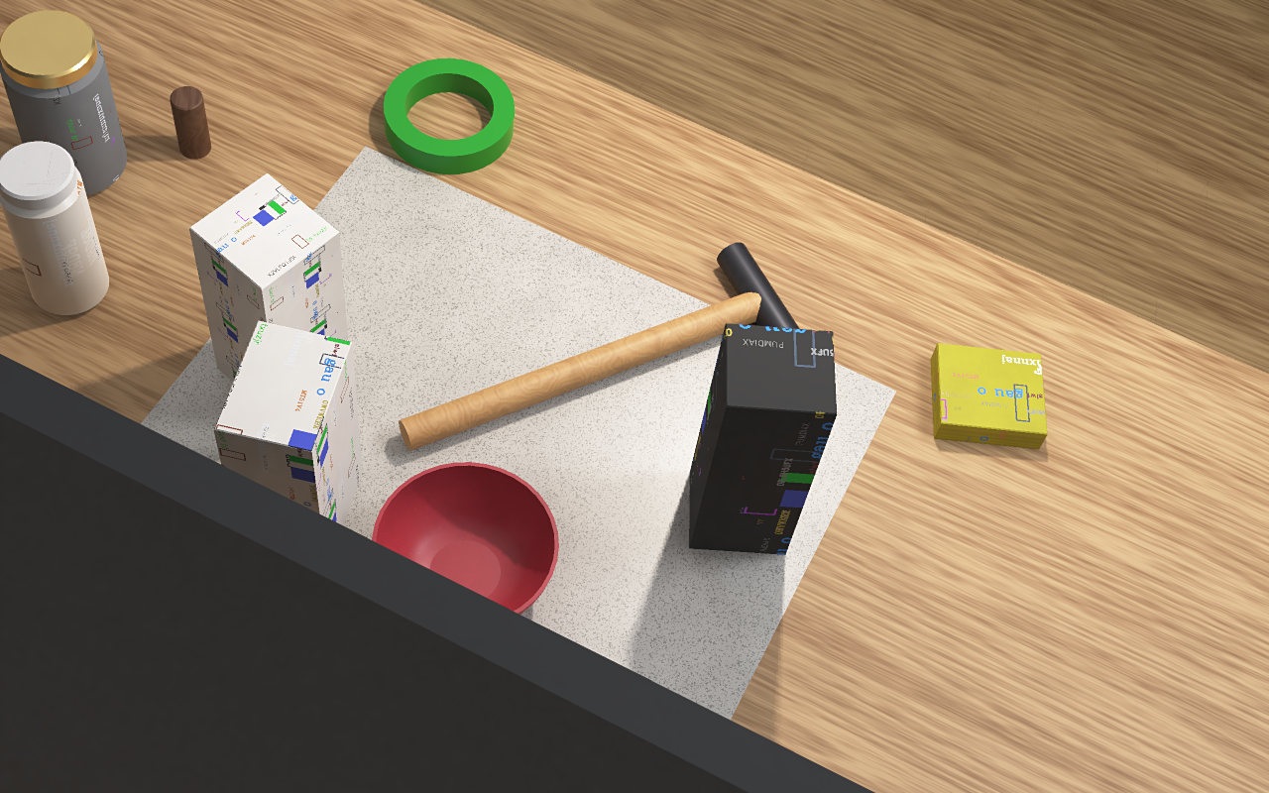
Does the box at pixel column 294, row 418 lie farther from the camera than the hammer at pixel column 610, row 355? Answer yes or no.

No

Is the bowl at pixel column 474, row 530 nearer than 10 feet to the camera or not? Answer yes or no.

Yes

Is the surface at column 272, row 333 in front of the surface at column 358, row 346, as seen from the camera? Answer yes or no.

Yes

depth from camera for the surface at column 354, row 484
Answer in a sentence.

It's roughly 4.1 feet from the lens.

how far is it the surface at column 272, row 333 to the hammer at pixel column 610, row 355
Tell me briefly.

Approximately 1.0 feet.

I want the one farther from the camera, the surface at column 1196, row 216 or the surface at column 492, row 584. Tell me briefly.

Looks like the surface at column 1196, row 216.

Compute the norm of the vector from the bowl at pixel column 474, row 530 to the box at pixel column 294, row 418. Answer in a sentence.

That's roughly 0.7 feet.

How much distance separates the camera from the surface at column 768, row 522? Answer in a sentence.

It's about 4.1 feet away.

